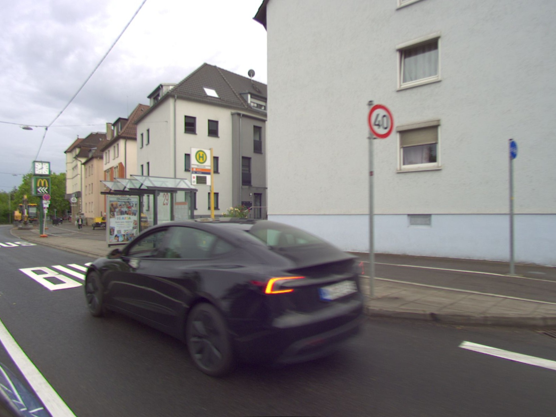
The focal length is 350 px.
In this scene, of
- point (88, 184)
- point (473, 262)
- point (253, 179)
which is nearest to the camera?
point (473, 262)

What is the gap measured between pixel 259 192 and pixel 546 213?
22.6 meters

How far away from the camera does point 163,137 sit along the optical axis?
26608 millimetres

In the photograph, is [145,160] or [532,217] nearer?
[532,217]

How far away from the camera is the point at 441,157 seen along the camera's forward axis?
12.8 meters

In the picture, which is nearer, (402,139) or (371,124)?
(371,124)

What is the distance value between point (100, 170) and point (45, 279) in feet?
159

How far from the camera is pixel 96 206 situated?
168 feet

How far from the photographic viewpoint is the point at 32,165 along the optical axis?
2471 cm

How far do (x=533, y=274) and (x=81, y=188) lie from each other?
2844 inches

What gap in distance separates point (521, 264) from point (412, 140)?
4579 millimetres

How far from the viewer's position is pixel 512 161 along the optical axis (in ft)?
30.2

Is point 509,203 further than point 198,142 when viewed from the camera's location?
No

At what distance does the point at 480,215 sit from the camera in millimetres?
9686

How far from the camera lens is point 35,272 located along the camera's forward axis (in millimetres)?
9423

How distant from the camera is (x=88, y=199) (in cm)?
5517

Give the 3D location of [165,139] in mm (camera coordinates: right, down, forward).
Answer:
(-8406, -5069, 26185)

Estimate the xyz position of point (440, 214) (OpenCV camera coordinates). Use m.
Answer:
(4.90, 0.19, 10.36)

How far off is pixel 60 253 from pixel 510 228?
654 inches

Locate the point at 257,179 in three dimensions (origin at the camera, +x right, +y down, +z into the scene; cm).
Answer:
(-173, -244, 2954)

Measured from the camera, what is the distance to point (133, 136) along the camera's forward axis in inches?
1527

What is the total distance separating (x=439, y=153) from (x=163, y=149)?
2033 cm

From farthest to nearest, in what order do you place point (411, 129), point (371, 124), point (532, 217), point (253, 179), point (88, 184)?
point (88, 184)
point (253, 179)
point (411, 129)
point (532, 217)
point (371, 124)
